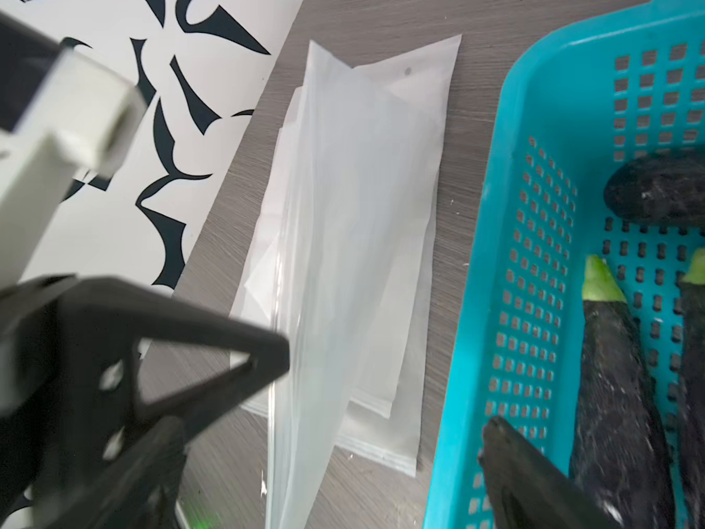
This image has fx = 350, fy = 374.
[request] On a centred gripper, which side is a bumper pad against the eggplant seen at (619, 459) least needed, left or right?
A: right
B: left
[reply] B
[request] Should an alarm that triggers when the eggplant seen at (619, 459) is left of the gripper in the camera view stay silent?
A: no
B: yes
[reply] B
